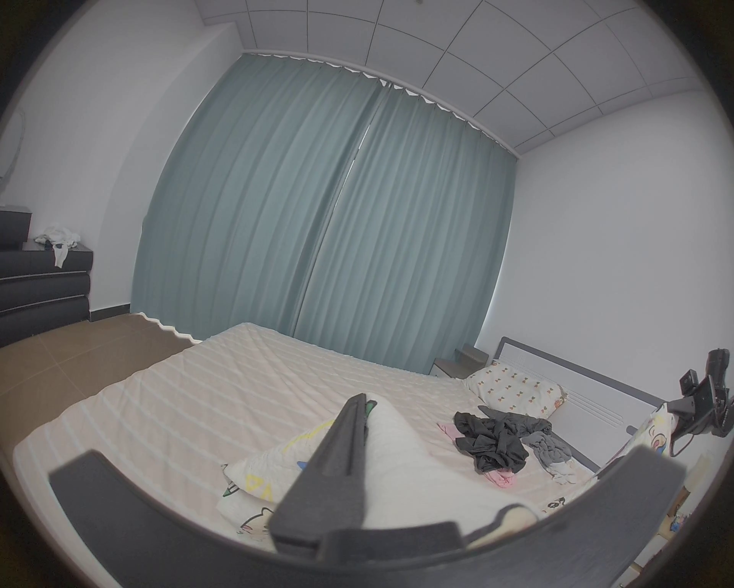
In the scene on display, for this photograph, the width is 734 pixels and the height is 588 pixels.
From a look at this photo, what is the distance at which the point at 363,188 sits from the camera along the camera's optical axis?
1.43m

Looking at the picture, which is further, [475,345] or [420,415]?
[475,345]

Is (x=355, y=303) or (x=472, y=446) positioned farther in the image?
(x=355, y=303)

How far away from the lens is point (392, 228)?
151.2cm

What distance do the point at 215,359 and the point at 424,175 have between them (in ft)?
6.29

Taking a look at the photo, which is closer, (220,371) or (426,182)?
(220,371)

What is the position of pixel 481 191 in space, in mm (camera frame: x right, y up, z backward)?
(1128, 1005, -1641)

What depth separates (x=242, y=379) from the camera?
657mm

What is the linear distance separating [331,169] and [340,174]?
8.2cm

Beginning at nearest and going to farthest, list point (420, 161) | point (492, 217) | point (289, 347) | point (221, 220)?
1. point (289, 347)
2. point (221, 220)
3. point (420, 161)
4. point (492, 217)

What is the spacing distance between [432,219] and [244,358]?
164.6 cm

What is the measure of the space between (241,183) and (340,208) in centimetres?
80.7

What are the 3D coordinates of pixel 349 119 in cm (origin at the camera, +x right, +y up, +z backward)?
(-14.0, 148.1, -134.5)

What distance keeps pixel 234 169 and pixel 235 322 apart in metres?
1.21

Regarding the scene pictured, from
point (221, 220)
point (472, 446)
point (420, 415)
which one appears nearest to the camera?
point (472, 446)

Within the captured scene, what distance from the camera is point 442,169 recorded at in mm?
1545

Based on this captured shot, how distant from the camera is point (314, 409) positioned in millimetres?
651

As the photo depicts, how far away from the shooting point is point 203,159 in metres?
1.15

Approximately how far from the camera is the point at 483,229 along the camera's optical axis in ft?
5.55

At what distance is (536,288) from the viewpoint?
4.233ft

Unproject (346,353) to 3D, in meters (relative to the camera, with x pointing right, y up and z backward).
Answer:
(-0.151, -0.471, -1.523)

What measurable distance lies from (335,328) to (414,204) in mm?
1186

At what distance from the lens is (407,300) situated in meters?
1.59
